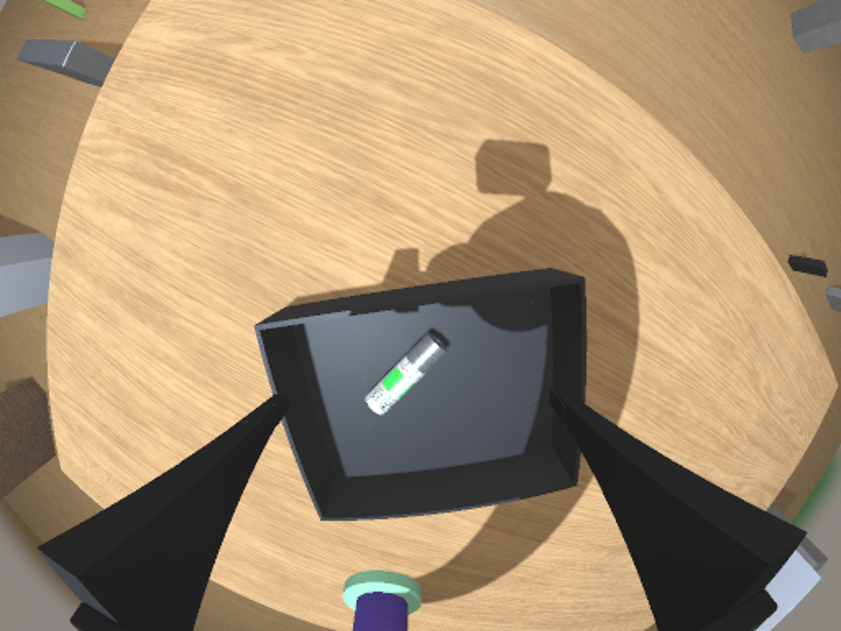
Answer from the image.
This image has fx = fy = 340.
The Euclidean distance from the gripper fingertips to the battery is 10.4 cm.
For the jaws to reach the point at (587, 219), they need to travel 12.2 cm right, 7.3 cm up and 12.2 cm forward.
Using the gripper's own axes, the move from the fingertips to the bin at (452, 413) is 2.6 cm right, 7.3 cm down and 11.6 cm forward.
Straight-line range from the fingertips to the point at (418, 194): 14.7 cm.
In its own frame, the gripper should go toward the point at (339, 442) by 6.3 cm left and 10.1 cm down.
